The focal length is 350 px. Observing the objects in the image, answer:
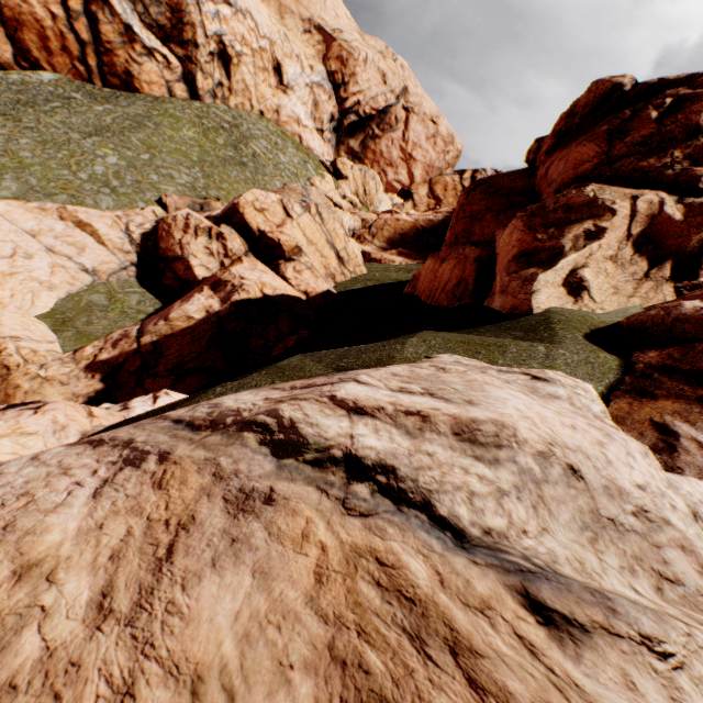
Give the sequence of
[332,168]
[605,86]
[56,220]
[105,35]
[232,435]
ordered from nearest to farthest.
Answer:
[232,435]
[605,86]
[56,220]
[105,35]
[332,168]

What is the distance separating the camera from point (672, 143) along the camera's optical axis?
854cm

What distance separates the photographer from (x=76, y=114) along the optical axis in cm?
3009

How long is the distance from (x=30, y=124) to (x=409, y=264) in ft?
104

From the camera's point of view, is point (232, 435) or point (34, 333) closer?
point (232, 435)

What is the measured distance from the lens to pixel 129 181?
86.9 ft

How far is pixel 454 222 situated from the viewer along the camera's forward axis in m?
16.0

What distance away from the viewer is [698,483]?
10.8 ft

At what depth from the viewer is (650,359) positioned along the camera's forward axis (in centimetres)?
522

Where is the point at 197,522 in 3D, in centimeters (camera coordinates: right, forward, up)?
(-74, 169, -82)

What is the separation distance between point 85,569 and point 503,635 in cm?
161

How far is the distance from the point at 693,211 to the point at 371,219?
118 ft

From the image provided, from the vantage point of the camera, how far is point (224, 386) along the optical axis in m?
5.22

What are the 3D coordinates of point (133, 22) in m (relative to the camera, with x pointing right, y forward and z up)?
(-21.34, 34.41, 32.20)

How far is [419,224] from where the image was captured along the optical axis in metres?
37.9

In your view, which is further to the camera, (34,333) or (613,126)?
(34,333)

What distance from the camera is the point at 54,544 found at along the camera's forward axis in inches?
60.2

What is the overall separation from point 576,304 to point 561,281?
23.2 inches

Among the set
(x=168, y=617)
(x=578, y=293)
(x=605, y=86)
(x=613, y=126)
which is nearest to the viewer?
(x=168, y=617)

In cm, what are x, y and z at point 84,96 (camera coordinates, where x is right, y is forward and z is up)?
(-2542, 3341, 2427)

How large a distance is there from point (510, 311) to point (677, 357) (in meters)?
3.12

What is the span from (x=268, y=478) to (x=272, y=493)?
0.53ft

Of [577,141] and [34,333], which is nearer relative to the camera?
[577,141]
